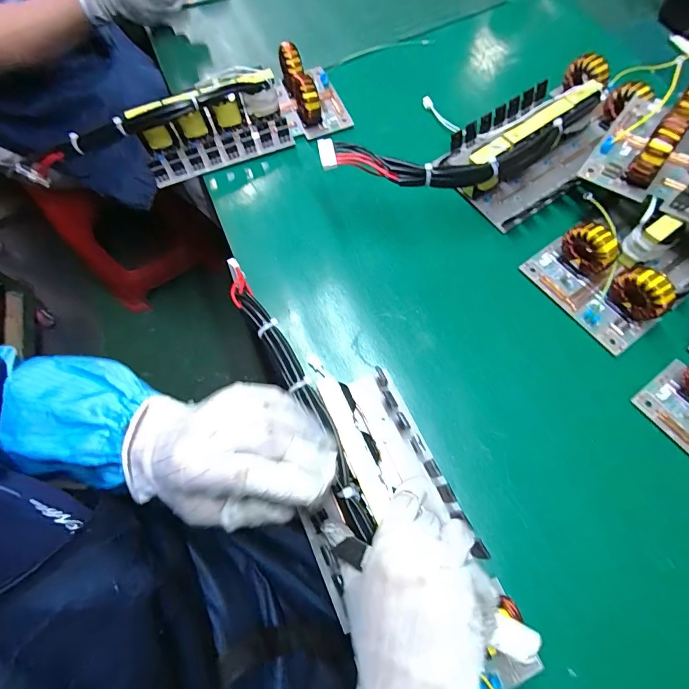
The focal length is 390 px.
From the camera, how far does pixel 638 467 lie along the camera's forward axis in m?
0.34

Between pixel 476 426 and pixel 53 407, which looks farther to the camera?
pixel 476 426

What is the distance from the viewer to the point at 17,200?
132.8 centimetres

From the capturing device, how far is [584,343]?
1.281 feet

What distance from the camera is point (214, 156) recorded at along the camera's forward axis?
49.2 cm

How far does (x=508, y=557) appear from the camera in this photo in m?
0.33

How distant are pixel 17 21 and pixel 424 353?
77.6 centimetres

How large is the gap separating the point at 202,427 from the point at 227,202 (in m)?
0.36

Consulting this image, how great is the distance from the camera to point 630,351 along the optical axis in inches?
15.16

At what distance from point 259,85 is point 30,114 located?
0.48m

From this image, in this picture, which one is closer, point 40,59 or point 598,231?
point 598,231

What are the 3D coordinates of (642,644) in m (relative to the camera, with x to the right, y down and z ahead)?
(0.231, 0.233, 0.302)

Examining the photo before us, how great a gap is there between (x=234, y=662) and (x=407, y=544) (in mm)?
211

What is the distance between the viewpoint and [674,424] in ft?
1.16

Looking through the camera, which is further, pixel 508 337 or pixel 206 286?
pixel 206 286

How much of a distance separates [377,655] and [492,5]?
85.4 cm

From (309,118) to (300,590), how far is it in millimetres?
565

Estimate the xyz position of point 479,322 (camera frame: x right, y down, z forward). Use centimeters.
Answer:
(14.1, -2.3, 40.7)

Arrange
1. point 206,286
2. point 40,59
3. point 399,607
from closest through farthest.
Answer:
point 399,607 < point 40,59 < point 206,286

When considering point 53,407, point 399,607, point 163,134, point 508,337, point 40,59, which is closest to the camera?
point 399,607

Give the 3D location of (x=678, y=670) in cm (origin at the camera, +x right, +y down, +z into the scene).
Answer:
(25.5, 24.8, 29.6)

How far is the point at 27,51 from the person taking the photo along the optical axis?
612 mm

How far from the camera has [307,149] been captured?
1.668ft
